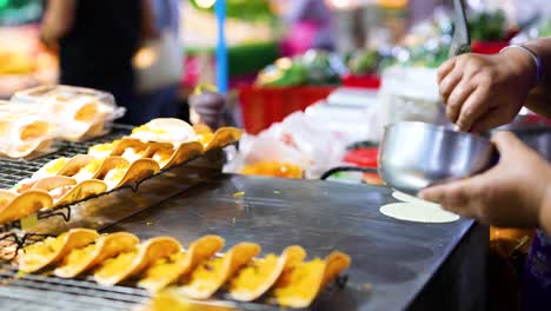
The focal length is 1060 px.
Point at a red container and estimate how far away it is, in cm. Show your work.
Location: (276, 104)
Edges: (241, 112), (334, 87)
Size in pixels = √((334 - 241)² + (112 - 87)²) = 96 px
Physical size ≈ 26.7 cm
Depth = focal length × physical size / size in pixels = 1060 × 26.7 / 96 = 294.8 cm
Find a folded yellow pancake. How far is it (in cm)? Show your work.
Location: (135, 260)
Edges: (95, 279), (177, 240)
Size in pixels = √((177 - 95)² + (279 - 240)²) = 91 px
Physical size ≈ 10.2 cm
Depth = focal length × physical size / size in pixels = 1060 × 10.2 / 91 = 118.8 cm
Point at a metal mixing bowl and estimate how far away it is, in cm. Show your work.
Location: (430, 156)
Edges: (379, 157), (497, 153)
Size in pixels = √((497 - 379)² + (157 - 153)²) = 118 px
Physical size ≈ 13.4 cm
Depth = focal length × physical size / size in pixels = 1060 × 13.4 / 118 = 120.4 cm
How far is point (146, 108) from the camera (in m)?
2.661
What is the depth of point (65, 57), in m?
2.458
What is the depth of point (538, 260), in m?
1.416
